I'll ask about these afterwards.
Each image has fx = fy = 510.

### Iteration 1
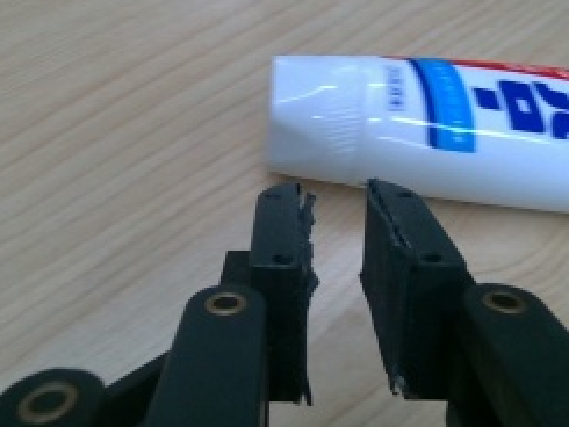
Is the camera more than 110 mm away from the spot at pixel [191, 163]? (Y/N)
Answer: Y
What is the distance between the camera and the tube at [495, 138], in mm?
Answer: 142 mm

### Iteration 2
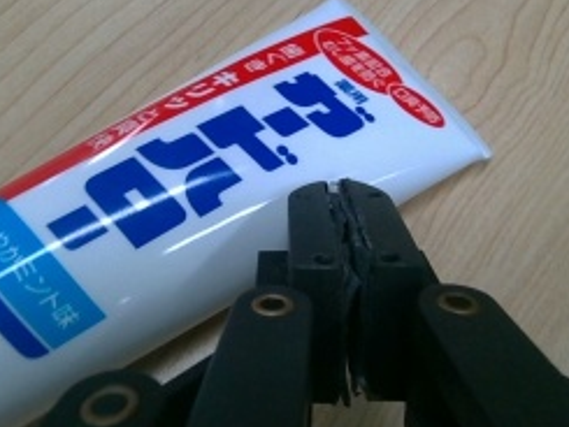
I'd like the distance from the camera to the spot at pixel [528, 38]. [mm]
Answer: 142 mm
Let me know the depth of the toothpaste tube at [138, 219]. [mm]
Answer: 106 mm
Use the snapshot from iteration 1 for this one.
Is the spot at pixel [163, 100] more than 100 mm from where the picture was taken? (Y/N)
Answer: Y
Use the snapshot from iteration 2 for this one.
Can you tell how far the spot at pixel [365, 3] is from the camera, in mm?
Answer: 147 mm
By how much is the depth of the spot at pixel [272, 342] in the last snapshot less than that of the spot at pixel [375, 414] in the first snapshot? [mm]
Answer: 73 mm
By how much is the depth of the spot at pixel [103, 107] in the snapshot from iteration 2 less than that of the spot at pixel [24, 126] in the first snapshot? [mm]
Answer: 43 mm
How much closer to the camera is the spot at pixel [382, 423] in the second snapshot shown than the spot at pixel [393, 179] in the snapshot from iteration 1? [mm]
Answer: 39 mm
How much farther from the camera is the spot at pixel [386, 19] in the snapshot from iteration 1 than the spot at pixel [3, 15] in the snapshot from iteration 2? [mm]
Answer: 54 mm
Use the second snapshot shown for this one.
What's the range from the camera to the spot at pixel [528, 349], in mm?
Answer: 62 mm
